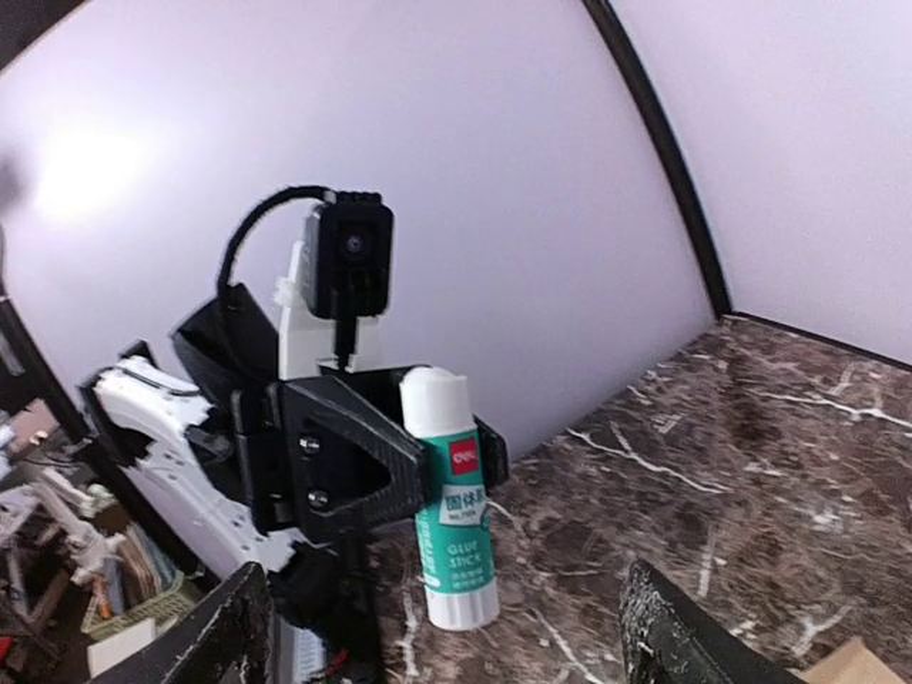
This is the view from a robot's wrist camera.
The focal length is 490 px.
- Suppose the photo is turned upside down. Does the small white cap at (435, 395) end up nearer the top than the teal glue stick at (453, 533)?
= no
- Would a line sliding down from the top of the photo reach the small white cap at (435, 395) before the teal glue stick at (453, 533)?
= yes
